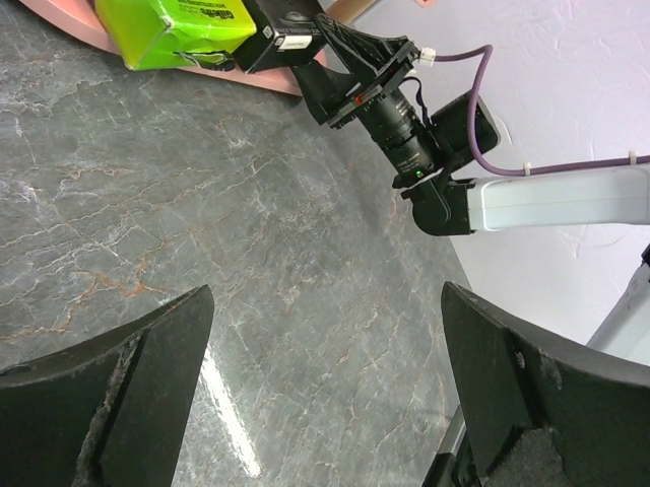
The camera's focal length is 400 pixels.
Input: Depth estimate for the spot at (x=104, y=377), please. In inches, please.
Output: 3.1
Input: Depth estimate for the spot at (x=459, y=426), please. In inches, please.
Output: 21.0
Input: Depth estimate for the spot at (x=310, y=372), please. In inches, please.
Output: 13.9
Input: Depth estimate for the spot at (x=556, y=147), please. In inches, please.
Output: 26.5
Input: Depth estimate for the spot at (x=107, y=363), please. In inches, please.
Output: 3.2
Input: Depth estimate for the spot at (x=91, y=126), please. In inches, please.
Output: 10.7
